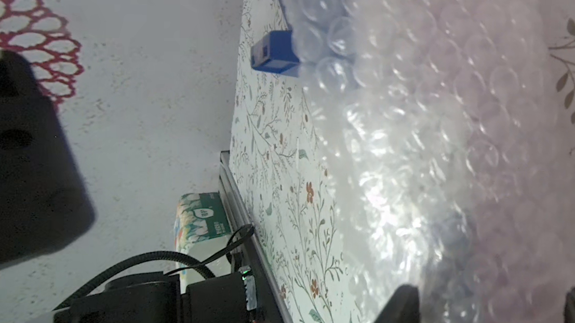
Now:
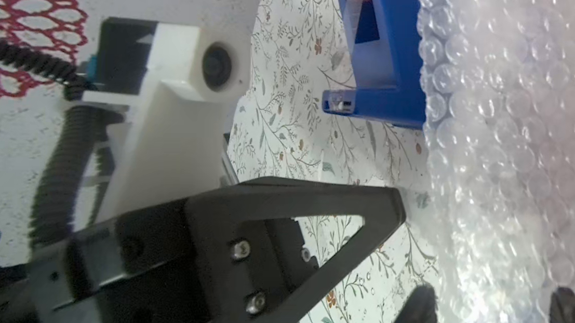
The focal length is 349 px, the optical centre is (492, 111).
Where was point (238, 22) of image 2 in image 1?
[228, 36]
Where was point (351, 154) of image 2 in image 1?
[318, 133]
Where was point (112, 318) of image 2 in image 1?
moved
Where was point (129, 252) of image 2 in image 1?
moved
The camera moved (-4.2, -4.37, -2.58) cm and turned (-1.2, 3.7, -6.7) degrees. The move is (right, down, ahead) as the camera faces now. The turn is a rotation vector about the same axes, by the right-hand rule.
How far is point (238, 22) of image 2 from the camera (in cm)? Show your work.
In image 1: (228, 36)
Lens distortion: small, but non-square pixels can throw off triangulation
Depth ≈ 58.4 cm
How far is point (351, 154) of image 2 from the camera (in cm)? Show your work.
In image 1: (318, 133)
Lens distortion: small
With the camera's turn undone = (318, 133) rotated by (1.2, -3.7, 6.7) degrees = (288, 104)
Disparity in x = 288 − 351 = -63 px
Pixels from centre = 288 − 492 = -204 px
Depth = (focal length × move right − pixels from centre × move ahead) ÷ disparity = (349 × (-4.2) − (-204) × (-2.58)) ÷ (-63) = (-1465.8 − 526.32) ÷ (-63) = -1992.12 ÷ (-63) = 31.6 cm
